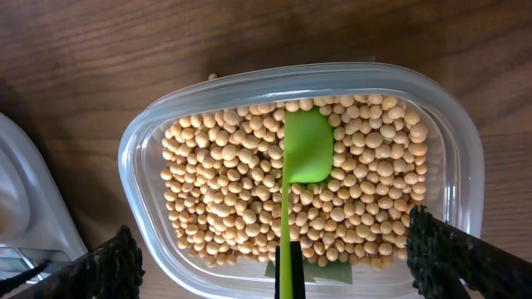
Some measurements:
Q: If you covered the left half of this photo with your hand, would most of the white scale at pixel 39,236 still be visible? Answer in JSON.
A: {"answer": "no"}
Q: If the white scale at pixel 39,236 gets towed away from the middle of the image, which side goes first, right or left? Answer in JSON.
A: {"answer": "left"}
